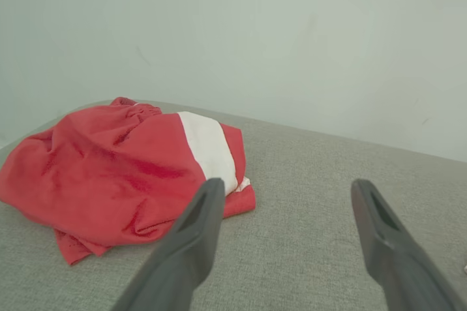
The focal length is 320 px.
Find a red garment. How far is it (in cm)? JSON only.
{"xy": [103, 176], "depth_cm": 25.3}
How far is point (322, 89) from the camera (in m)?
0.610
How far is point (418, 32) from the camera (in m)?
0.549
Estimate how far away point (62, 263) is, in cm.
21.3
